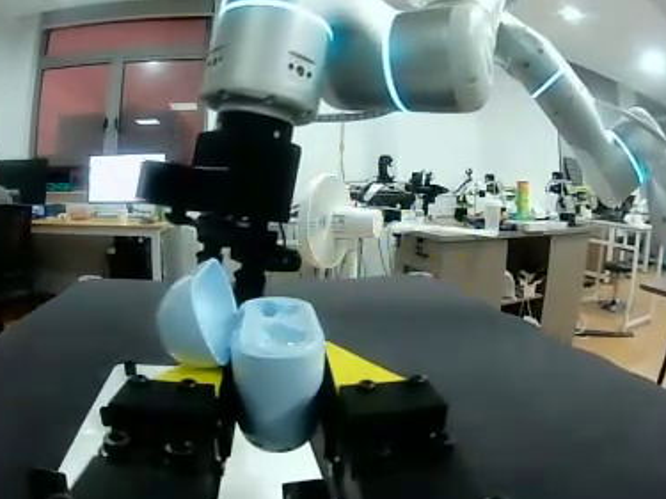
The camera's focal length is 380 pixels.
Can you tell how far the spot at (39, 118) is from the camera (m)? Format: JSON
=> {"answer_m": 2.31}
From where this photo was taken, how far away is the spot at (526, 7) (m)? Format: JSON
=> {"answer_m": 2.34}
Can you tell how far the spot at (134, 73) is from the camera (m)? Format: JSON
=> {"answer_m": 2.47}
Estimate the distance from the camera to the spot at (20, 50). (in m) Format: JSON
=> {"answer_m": 2.02}
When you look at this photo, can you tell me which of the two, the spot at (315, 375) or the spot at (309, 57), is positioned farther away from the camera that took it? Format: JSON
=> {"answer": "spot at (309, 57)"}
